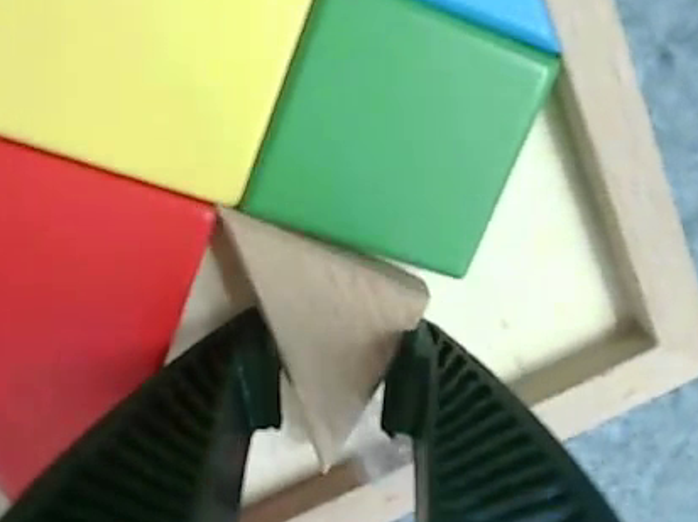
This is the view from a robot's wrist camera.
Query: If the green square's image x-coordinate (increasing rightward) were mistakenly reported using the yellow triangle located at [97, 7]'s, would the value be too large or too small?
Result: too small
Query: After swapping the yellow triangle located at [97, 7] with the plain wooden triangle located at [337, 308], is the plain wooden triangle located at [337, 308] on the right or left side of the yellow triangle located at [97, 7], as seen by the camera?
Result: left
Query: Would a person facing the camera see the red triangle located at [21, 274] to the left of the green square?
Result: no
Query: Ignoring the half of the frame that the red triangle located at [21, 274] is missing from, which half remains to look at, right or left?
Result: left
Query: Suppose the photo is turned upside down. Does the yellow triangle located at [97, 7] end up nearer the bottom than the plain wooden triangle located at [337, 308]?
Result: yes
